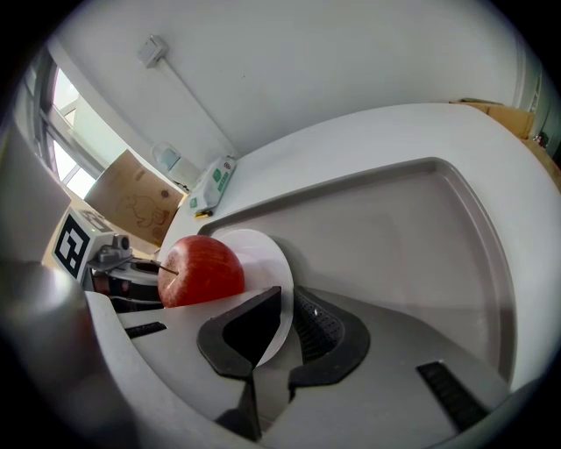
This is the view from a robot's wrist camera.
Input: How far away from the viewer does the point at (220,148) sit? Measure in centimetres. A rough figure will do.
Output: 45 centimeters
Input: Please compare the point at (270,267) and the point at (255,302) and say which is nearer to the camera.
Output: The point at (255,302)
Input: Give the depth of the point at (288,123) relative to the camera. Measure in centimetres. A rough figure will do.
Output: 39 centimeters
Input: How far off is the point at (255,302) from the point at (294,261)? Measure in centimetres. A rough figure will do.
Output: 6 centimeters
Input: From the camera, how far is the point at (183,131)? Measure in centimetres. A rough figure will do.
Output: 37 centimeters
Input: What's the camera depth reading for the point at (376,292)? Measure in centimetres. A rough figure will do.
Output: 9 centimeters
